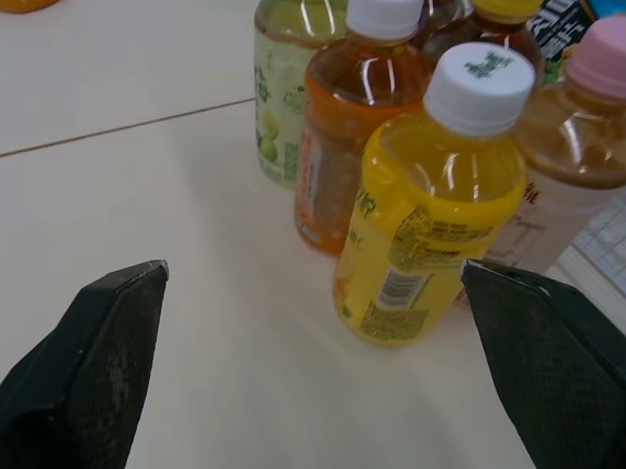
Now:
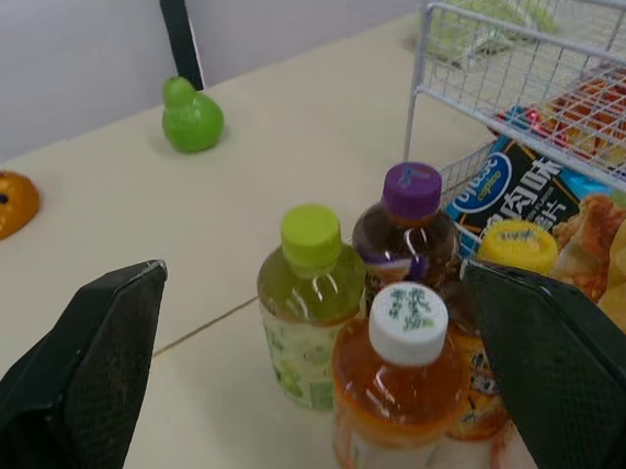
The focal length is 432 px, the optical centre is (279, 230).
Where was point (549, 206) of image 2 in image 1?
[567, 28]
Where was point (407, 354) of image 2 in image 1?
[377, 19]
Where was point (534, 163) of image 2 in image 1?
out of view
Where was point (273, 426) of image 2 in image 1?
[244, 194]
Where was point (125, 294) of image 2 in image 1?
on the gripper
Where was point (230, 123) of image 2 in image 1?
out of view
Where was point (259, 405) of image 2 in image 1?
[236, 177]
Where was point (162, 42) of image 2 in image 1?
out of view
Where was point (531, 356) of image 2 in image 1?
on the gripper
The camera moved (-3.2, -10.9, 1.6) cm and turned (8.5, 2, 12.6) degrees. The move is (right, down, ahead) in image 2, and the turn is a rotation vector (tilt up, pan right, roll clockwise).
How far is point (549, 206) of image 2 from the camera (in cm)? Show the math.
Match in image 1: (567, 28)
Lens distortion: small
With the camera's turn undone = (567, 28) rotated by (-8.5, -2, -12.6) degrees = (489, 54)
Parallax in y = 54 - 206 = -152 px
Pixels from centre = 54 - 230 = -176 px
Depth = (focal length × move down - pixels from centre × move ahead) / parallax = (432 × (-10.9) - (-176) × 1.6) / (-152) = (-4708.8 - (-281.6)) / (-152) = -4427.2 / (-152) = 29.1 cm
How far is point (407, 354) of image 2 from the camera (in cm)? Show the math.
Match in image 1: (377, 19)
Lens distortion: small
With the camera's turn undone = (377, 19) rotated by (-8.5, -2, -12.6) degrees = (318, 81)
Parallax in y = 81 - 354 = -273 px
Pixels from centre = 81 - 230 = -149 px
Depth = (focal length × move down - pixels from centre × move ahead) / parallax = (432 × (-10.9) - (-149) × 1.6) / (-273) = (-4708.8 - (-238.4)) / (-273) = -4470.4 / (-273) = 16.4 cm
